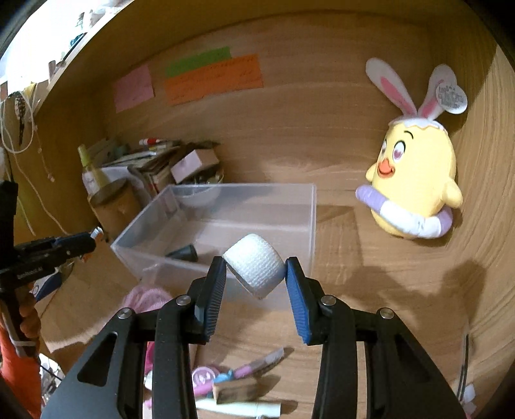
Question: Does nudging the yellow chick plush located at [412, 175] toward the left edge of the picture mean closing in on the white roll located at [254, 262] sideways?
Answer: yes

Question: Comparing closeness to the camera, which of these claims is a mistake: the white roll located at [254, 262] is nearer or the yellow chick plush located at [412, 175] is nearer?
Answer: the yellow chick plush is nearer

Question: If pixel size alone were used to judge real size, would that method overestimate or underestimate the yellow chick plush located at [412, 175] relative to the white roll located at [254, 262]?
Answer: underestimate

